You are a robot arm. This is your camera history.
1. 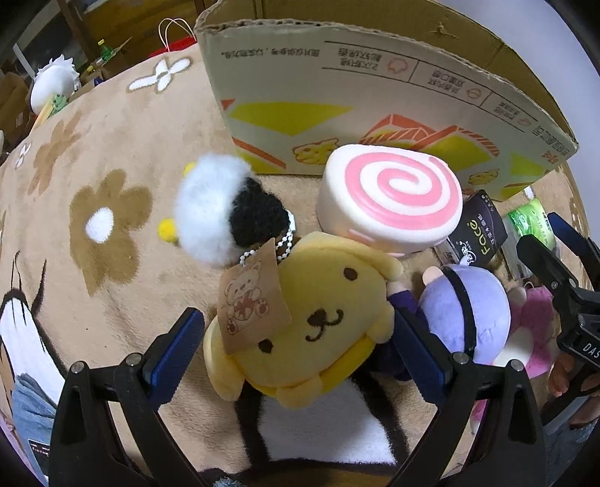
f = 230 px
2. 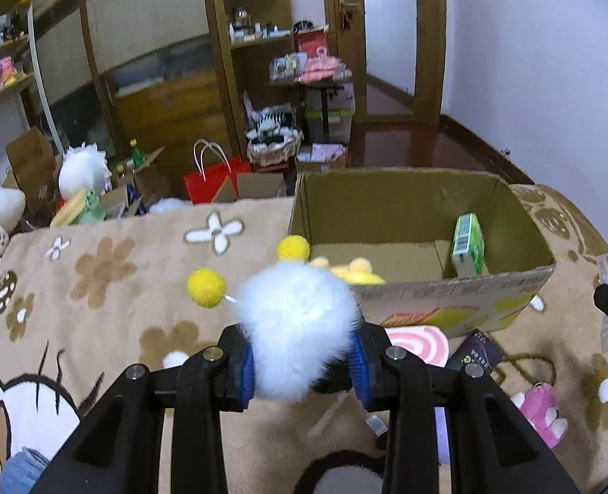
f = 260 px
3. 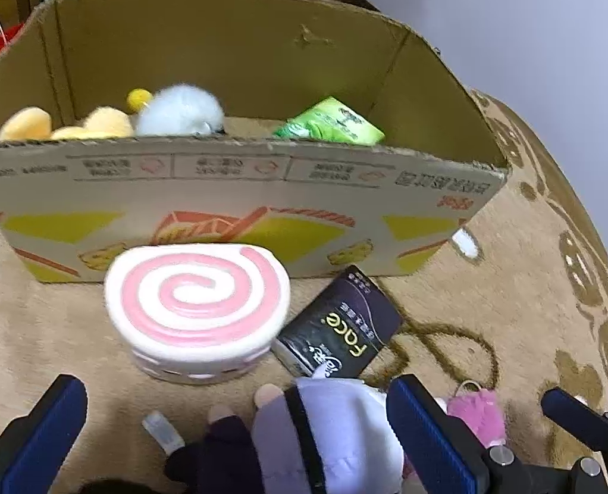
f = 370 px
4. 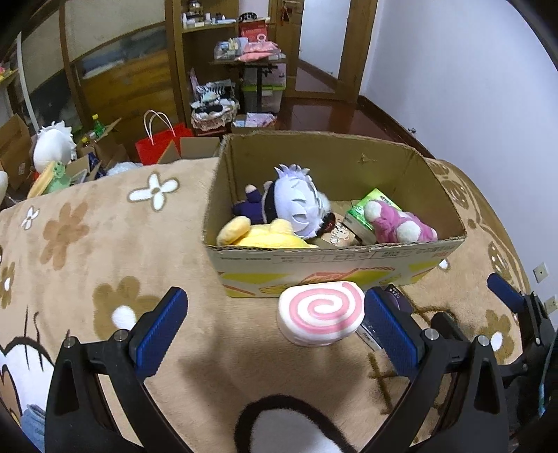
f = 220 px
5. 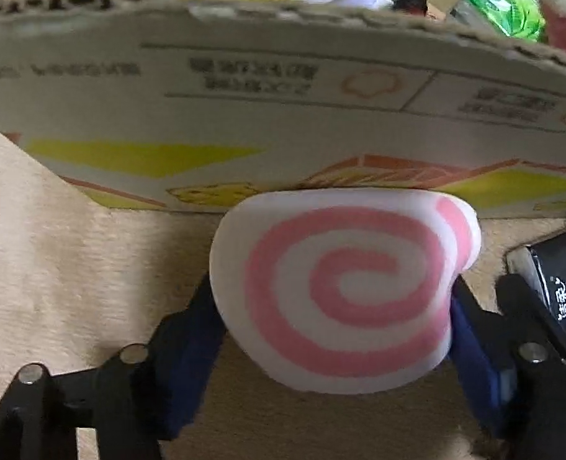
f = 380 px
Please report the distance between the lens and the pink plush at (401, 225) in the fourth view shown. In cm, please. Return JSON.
{"answer_cm": 16.1}
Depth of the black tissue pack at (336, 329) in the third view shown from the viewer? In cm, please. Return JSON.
{"answer_cm": 18.3}
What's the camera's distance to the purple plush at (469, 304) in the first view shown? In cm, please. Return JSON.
{"answer_cm": 9.2}
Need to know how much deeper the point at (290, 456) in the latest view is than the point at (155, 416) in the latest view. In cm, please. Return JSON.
{"answer_cm": 5.1}
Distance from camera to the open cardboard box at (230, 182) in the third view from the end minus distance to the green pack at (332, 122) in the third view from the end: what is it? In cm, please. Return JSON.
{"answer_cm": -11.7}
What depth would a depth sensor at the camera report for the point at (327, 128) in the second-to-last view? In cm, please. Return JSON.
{"answer_cm": 141.6}
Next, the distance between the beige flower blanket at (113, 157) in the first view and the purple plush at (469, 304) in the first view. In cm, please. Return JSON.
{"answer_cm": 30.6}
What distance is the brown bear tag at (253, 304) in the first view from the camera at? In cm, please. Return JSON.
{"answer_cm": 9.1}
